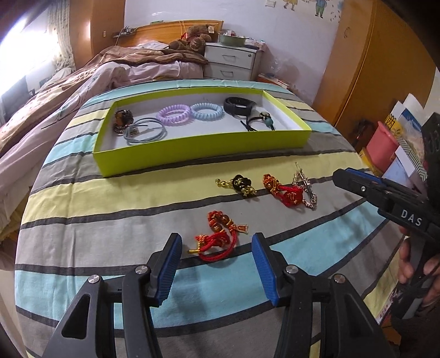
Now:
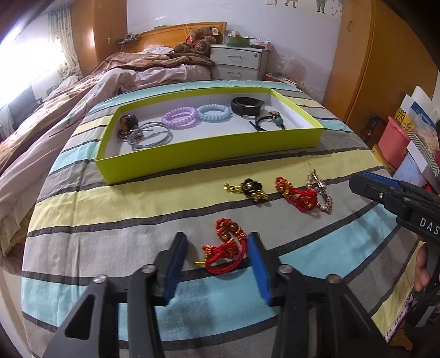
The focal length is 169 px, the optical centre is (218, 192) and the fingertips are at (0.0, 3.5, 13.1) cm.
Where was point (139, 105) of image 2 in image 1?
[135, 101]
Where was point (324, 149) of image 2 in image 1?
[311, 150]
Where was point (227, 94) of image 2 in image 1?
[220, 93]
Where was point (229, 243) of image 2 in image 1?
[221, 233]
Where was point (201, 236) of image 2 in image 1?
[194, 226]
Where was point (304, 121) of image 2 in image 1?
[293, 123]
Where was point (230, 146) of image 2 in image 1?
[222, 144]
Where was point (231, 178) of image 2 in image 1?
[222, 174]
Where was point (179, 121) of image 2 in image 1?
[174, 118]
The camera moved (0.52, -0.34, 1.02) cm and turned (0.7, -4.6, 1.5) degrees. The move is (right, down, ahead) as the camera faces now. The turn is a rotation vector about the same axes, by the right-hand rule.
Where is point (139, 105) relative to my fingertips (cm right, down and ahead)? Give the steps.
Match in image 1: (135, 101)
Lens distortion: too large to triangulate
Depth ≈ 22.9 cm
Right of the camera ≈ -12.9 cm
Down from the camera ≈ -14.2 cm
Offset = (right, down, depth) - fingertips = (-12.9, -14.2, 22.9) - (0.0, 3.5, 13.1) = (-12.9, -17.7, 9.8) cm
If I closed now, would that point be between the fingertips? no
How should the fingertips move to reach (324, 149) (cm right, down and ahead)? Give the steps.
Match in image 1: (311, 150)
Lens distortion: too large to triangulate
Depth ≈ 21.2 cm
Right of the camera ≈ 16.0 cm
Down from the camera ≈ -6.5 cm
Offset = (right, down, depth) - fingertips = (16.0, -6.5, 21.2) - (0.0, 3.5, 13.1) = (16.0, -10.0, 8.1) cm
If I closed now, would that point be between the fingertips? no
